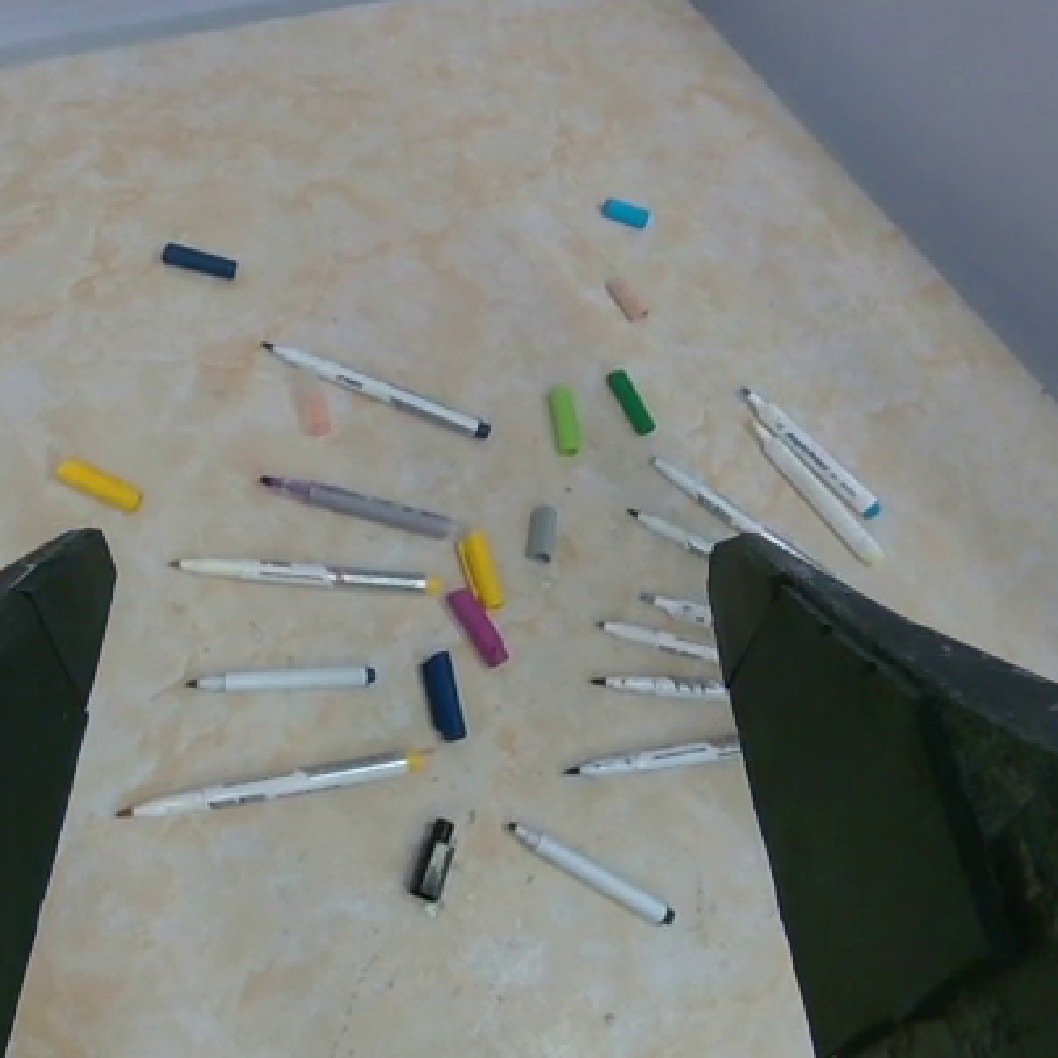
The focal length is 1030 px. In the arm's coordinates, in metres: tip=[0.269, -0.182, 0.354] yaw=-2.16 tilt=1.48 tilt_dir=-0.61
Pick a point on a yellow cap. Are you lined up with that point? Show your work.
Yellow cap: at (74, 473)
Going straight down, the gripper lands at: (223, 932)
Gap right in the image ≈ -0.094 m
Gap up in the image ≈ 0.196 m
Image right, in the arm's axes = (cos(yaw), sin(yaw)) = (cos(-2.16), sin(-2.16)) = (-0.556, -0.831)
Image up, in the arm's axes = (-sin(yaw), cos(yaw)) = (0.831, -0.556)
Move = gap right × image right + gap up × image up = -0.094 × (-0.556, -0.831) + 0.196 × (0.831, -0.556) = (0.215, -0.031) m
New position = tip + move = (0.269, -0.182) + (0.215, -0.031) = (0.484, -0.213) m
Distance to move = √(0.215² + (-0.031)²) = 0.217 m
Lined up (within 0.02 m)? 0.217 ≥ 0.02, so no
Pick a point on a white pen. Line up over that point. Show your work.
White pen: at (379, 389)
Going straight down, the gripper lands at: (223, 932)
Gap right in the image ≈ 0.055 m
Gap up in the image ≈ 0.275 m
Image right, in the arm's axes = (cos(yaw), sin(yaw)) = (cos(-2.16), sin(-2.16)) = (-0.556, -0.831)
Image up, in the arm's axes = (-sin(yaw), cos(yaw)) = (0.831, -0.556)
Move = gap right × image right + gap up × image up = 0.055 × (-0.556, -0.831) + 0.275 × (0.831, -0.556) = (0.198, -0.199) m
New position = tip + move = (0.269, -0.182) + (0.198, -0.199) = (0.467, -0.381) m
Distance to move = √(0.198² + (-0.199)²) = 0.281 m
Already lined up (within 0.02 m)? 0.281 ≥ 0.02, so no
